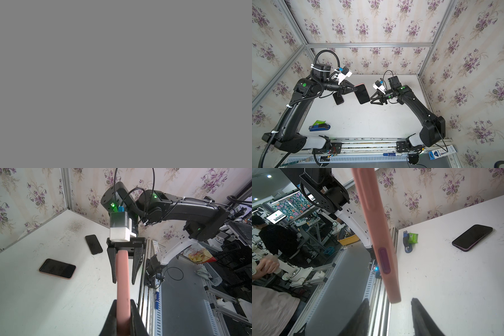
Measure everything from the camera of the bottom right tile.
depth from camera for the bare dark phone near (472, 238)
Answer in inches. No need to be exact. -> 17 in
